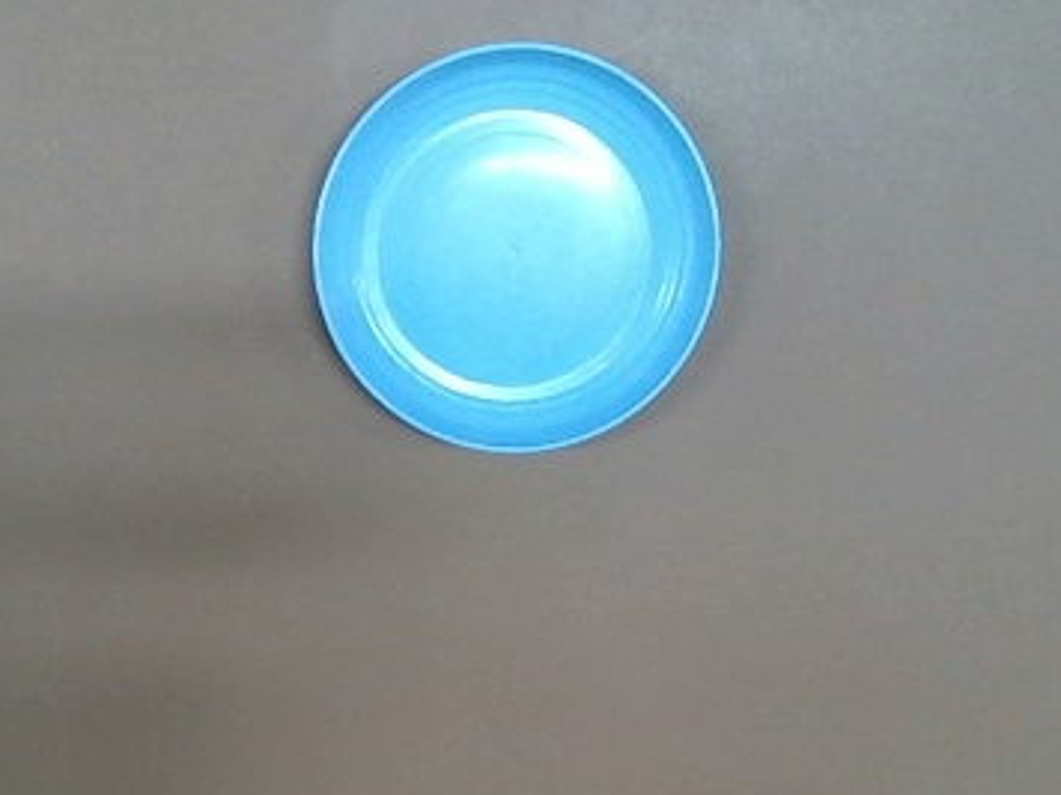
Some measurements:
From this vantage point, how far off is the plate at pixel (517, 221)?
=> 569 mm
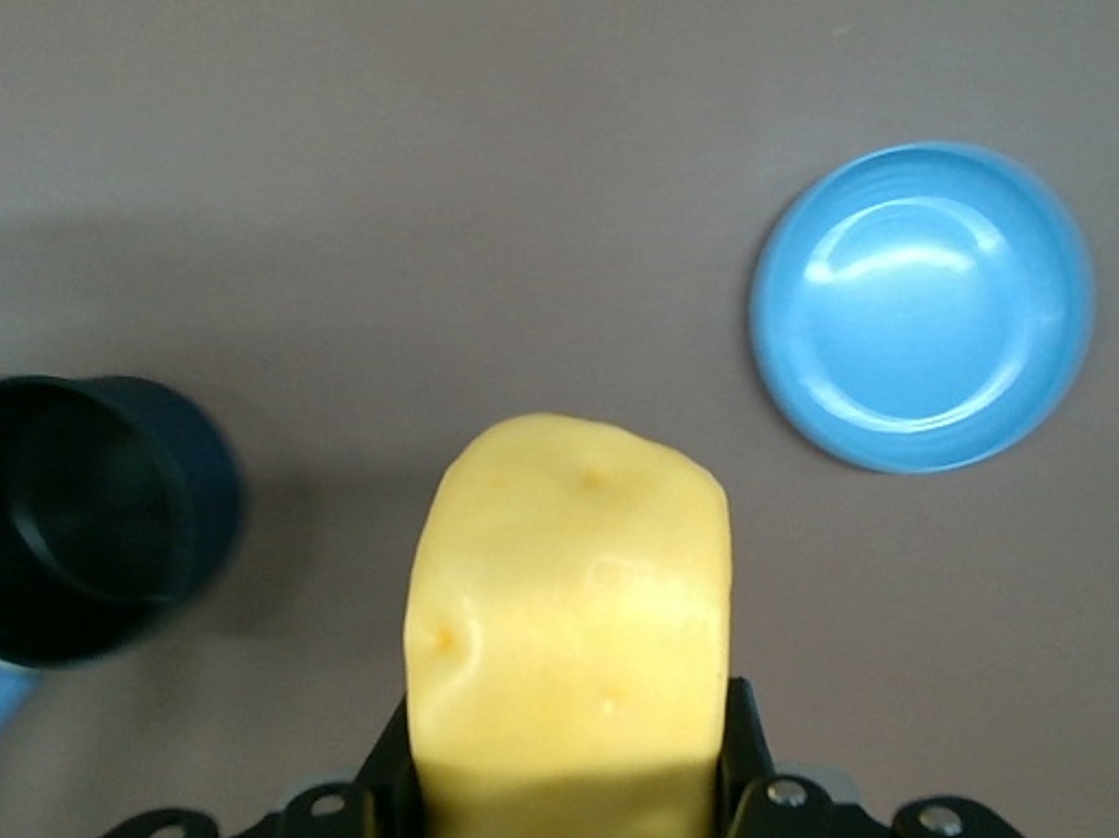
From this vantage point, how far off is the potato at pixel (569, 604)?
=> 128 mm
